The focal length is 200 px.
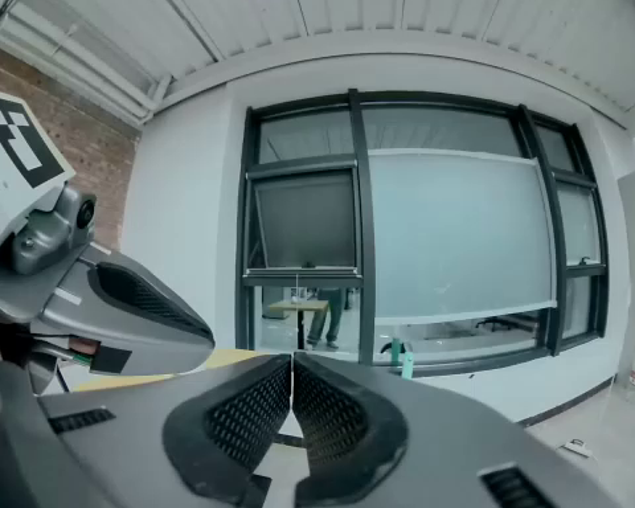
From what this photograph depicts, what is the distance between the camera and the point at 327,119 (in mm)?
1588

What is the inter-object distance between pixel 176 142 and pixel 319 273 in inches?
61.72

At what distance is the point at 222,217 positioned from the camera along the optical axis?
122.7cm

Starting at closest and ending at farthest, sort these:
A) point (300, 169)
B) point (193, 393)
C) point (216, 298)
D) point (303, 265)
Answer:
point (193, 393) < point (216, 298) < point (300, 169) < point (303, 265)

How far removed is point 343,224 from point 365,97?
110.8 centimetres

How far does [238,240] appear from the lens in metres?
1.400

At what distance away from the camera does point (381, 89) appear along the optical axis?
1401 millimetres

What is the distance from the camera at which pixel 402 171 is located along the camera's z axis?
137.1cm

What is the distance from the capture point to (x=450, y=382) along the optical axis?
1056 millimetres

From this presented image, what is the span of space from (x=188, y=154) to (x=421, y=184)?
174.6 centimetres

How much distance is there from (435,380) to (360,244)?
3.394 ft

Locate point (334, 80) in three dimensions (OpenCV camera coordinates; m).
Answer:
(0.168, -1.381, 1.316)

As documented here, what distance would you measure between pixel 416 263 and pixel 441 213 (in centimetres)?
40.2

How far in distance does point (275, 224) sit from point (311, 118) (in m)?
1.017

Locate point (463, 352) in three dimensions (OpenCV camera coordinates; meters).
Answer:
(1.235, 0.805, 1.409)

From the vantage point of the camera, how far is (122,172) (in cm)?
125.0

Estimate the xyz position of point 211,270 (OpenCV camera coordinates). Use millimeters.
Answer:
(-666, 105, 1149)

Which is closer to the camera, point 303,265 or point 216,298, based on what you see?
point 216,298

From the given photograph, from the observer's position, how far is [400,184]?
136.7 centimetres

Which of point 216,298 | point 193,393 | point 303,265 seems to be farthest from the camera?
point 303,265

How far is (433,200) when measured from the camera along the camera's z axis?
4.342 ft

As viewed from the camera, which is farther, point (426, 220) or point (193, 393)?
point (426, 220)
